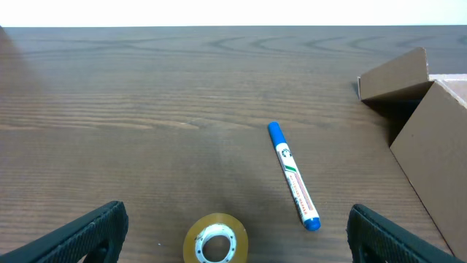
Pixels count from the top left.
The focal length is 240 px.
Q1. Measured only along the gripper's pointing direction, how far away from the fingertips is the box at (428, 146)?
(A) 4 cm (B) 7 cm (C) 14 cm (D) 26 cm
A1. C

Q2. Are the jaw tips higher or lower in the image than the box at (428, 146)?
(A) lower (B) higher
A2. A

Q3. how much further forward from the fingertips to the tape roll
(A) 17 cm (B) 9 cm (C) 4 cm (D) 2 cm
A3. B

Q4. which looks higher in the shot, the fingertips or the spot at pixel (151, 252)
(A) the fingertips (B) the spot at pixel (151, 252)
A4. A

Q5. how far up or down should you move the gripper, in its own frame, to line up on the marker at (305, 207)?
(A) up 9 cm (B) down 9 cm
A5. B

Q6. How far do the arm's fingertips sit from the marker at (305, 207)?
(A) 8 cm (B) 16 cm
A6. B

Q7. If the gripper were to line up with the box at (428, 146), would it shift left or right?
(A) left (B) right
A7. B

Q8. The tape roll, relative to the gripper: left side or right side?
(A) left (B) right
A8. A

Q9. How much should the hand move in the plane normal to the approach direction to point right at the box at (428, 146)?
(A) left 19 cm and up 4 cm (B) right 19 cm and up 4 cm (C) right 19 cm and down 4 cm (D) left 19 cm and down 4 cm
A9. C

